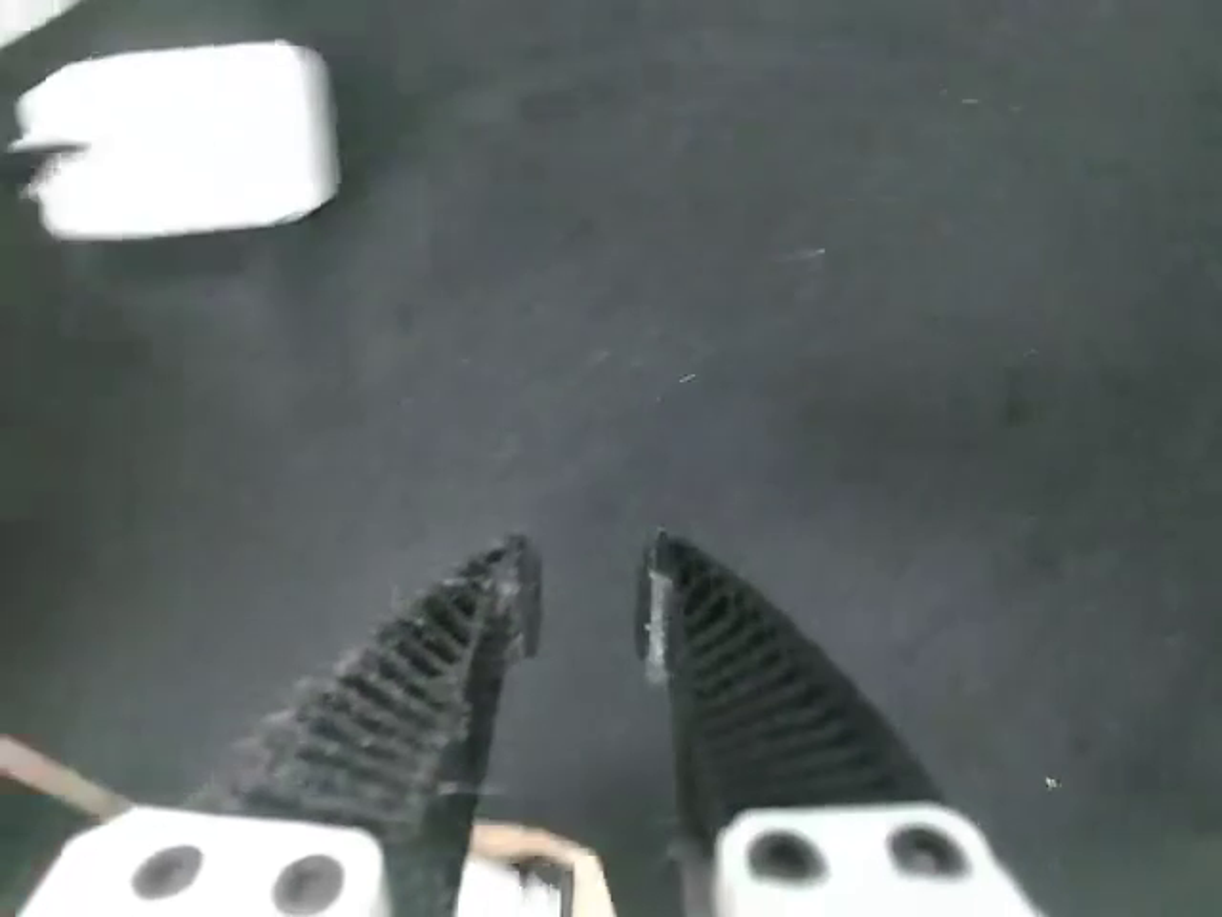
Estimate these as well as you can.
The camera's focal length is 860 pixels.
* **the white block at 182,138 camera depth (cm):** 18.3
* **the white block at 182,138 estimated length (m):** 0.060
